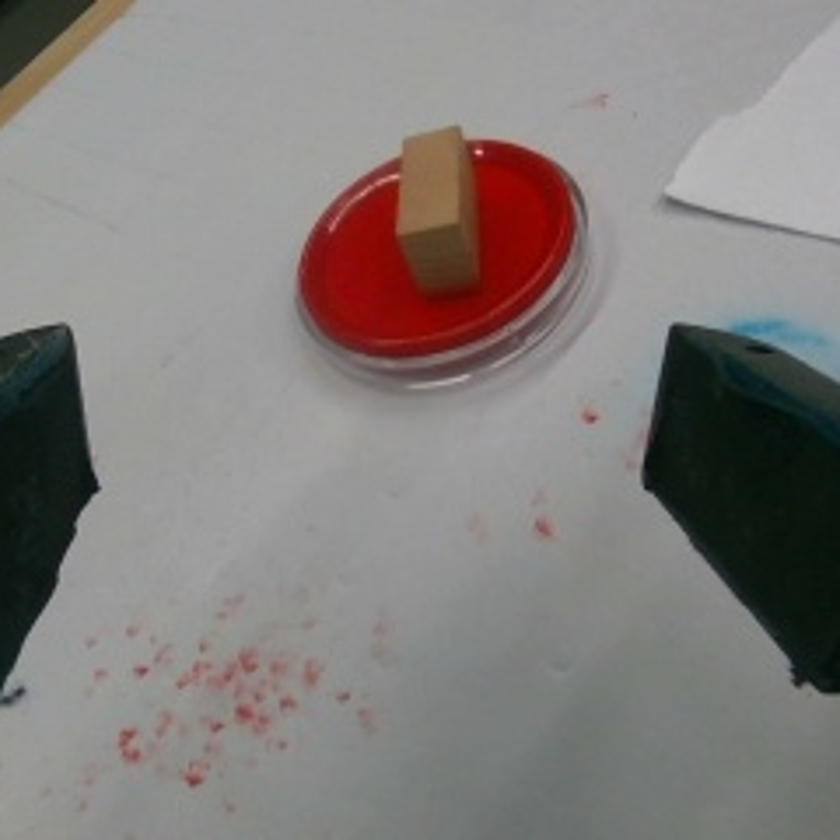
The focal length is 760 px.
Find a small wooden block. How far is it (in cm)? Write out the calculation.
Position in the image: (439, 201)
Opposite edges: (437, 131), (437, 292)
Span in the image = 292 - 131 = 161 px
Actual span: about 4.0 cm
Distance from the camera = focal length * actual span / span in the image = 760 * 4.0 / 161 = 18.9 cm
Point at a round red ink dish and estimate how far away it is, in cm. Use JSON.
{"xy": [407, 341], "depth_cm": 18.6}
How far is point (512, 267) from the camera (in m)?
0.189
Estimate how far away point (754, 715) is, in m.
0.130
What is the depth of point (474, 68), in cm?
26.2
